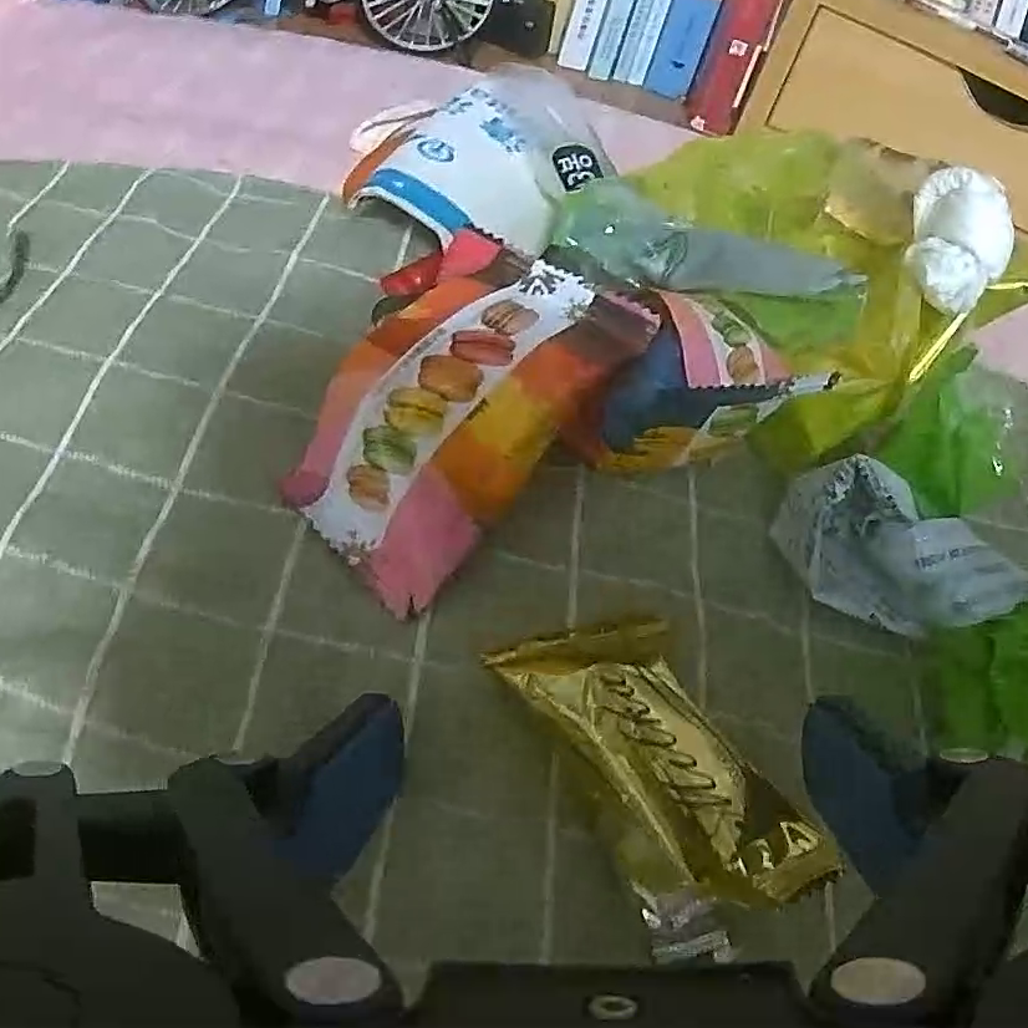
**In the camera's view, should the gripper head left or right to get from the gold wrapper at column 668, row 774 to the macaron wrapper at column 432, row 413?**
left

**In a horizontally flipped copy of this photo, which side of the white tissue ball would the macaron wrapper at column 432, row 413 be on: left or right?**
right

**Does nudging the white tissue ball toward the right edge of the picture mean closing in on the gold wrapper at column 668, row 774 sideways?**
no

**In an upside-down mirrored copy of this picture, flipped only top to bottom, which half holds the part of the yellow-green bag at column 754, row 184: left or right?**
right

